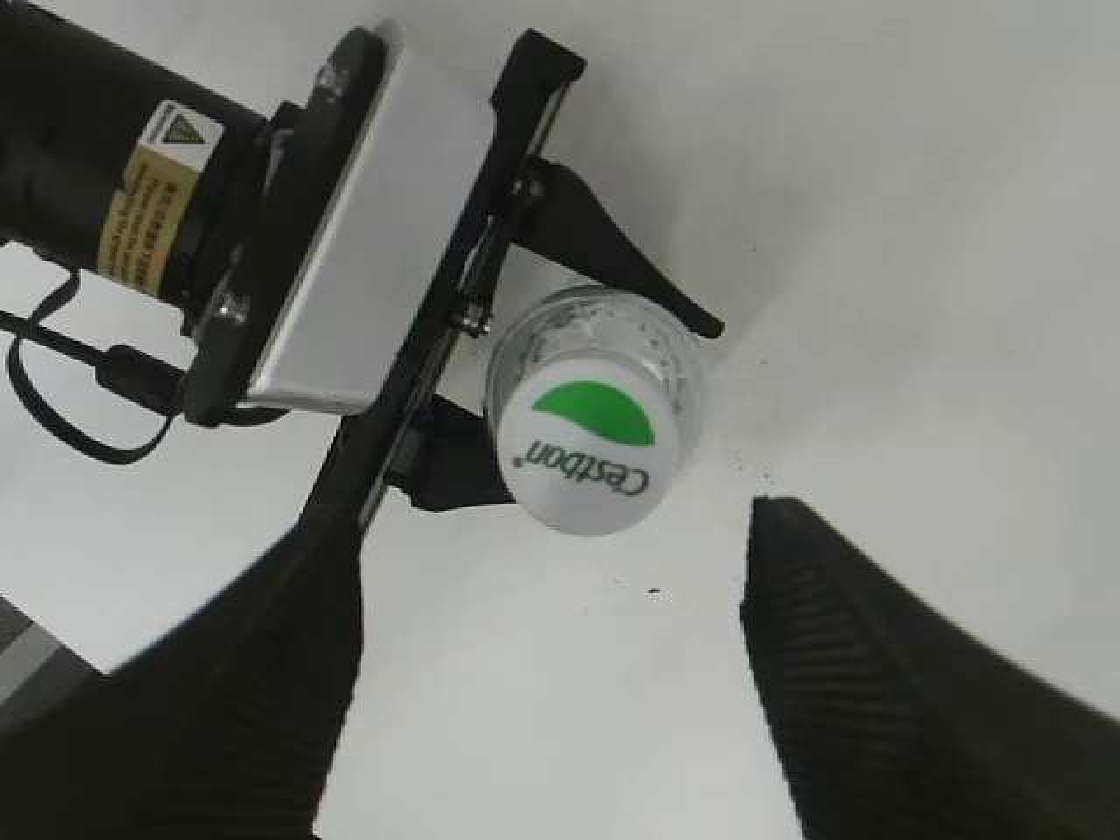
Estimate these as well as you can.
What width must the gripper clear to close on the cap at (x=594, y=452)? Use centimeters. Best guess: 3.2 cm.
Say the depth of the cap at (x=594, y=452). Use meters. I'd estimate 0.147 m.
